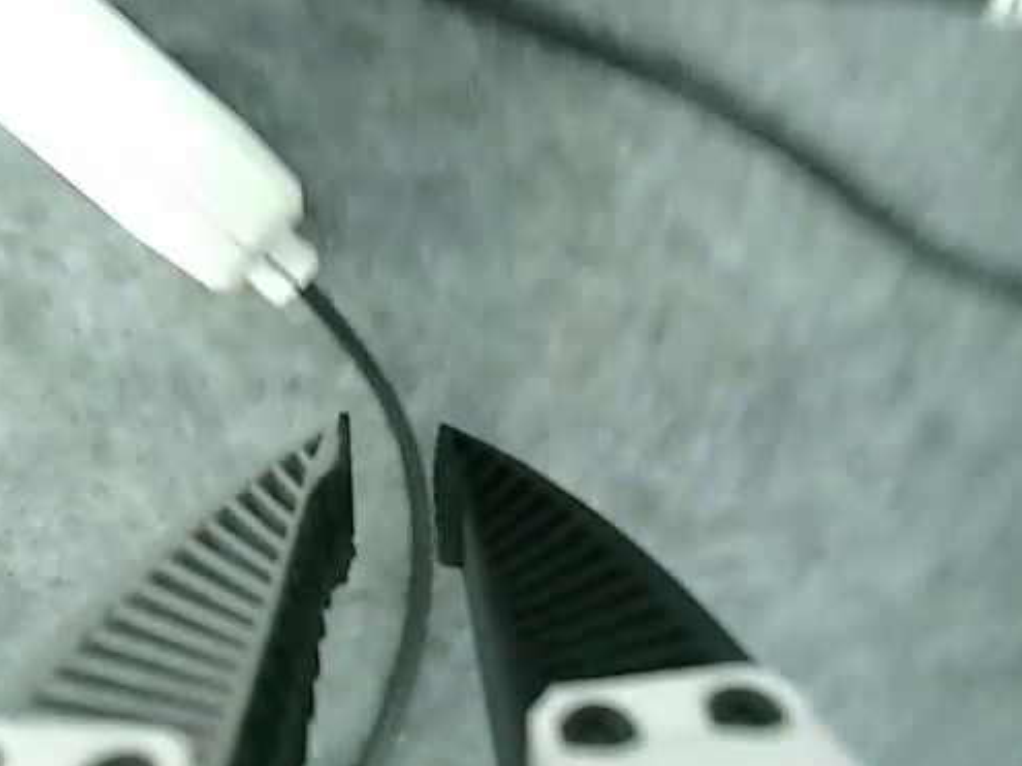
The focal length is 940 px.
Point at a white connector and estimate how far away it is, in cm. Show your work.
Position in the image: (40, 52)
Opposite edges: (93, 199), (192, 80)
Apparent size = sqrt((192 - 93)**2 + (199 - 80)**2) = 155 px
Real size ~ 2.0 cm
Distance = focal length * real size / apparent size = 940 * 2.0 / 155 = 12.1 cm
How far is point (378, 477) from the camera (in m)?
0.146
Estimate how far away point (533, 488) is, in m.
0.104
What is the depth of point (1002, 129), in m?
0.137
